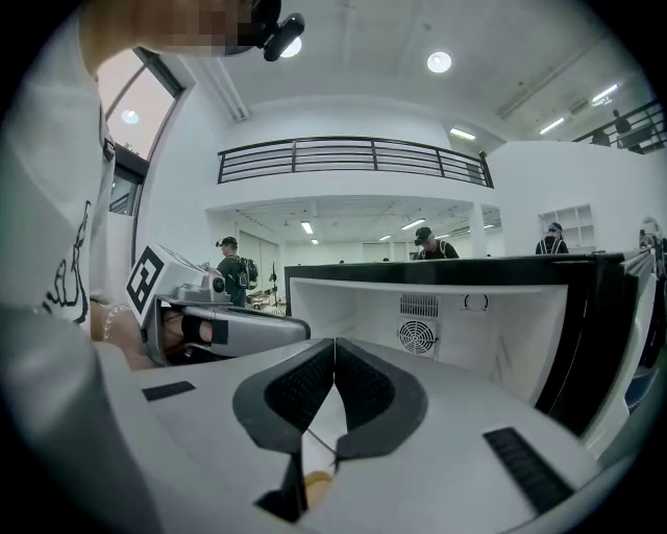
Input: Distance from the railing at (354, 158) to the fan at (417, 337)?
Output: Approx. 317 cm
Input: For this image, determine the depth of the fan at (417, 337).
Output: Approx. 31 cm
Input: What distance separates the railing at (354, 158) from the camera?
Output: Approx. 265 cm
